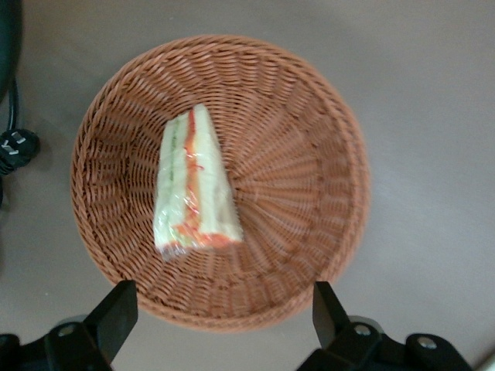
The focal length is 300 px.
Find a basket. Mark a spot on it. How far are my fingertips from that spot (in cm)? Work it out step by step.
Where the fingertips would meet: at (227, 285), depth: about 16.3 cm
Basket: at (309, 139), depth: about 31.7 cm
Forward = object depth - fingertip depth = 31.7 - 16.3 = 15.4 cm
Right of the fingertips: about 7.6 cm
Down from the fingertips: about -10.5 cm
Straight-line distance = sqrt(forward^2 + right^2 + down^2) = sqrt(15.4^2 + 7.6^2 + (-10.5)^2) = 20.1 cm
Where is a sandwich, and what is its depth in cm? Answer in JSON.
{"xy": [192, 185], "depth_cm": 23.5}
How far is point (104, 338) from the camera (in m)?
0.11
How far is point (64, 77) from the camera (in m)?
0.34
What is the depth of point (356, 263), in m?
0.35
